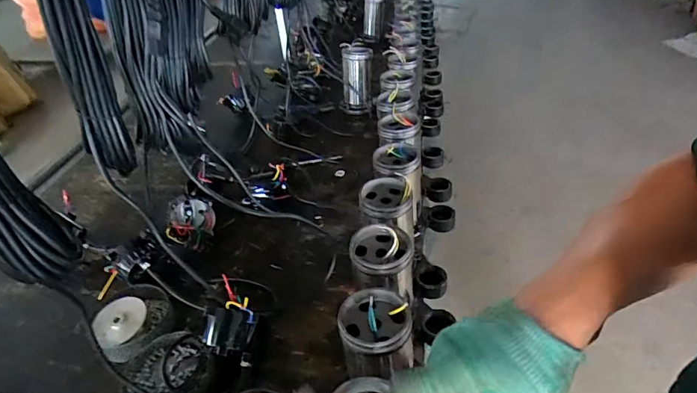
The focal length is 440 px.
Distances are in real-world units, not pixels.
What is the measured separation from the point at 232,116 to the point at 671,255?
4.071 feet

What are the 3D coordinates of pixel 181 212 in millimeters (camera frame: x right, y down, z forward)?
(-353, 34, 940)

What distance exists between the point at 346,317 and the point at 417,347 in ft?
0.705

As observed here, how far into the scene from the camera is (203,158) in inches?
39.97

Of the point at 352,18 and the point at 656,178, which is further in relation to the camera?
the point at 352,18

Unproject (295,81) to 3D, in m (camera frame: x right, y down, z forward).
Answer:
(-0.166, -0.362, 1.388)

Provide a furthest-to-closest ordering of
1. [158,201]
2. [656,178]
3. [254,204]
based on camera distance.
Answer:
[158,201], [254,204], [656,178]

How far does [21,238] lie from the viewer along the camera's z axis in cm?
39.1

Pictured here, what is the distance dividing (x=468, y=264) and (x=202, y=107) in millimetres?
1392

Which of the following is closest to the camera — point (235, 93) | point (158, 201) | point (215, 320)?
point (215, 320)

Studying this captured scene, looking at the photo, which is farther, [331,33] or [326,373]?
[331,33]

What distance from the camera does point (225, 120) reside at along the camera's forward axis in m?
1.410

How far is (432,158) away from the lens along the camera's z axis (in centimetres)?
108.4

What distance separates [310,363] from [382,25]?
1.381 meters

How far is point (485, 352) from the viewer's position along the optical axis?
302 millimetres

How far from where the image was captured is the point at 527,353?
302 millimetres

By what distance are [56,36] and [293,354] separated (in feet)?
1.799

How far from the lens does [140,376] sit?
0.684 m

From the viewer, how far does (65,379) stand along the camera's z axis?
0.736 meters

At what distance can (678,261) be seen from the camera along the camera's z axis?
0.357 m

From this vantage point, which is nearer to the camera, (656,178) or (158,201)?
(656,178)

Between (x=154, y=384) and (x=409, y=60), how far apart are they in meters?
0.951

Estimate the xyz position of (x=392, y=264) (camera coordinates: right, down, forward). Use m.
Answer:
(0.061, 0.093, 0.609)
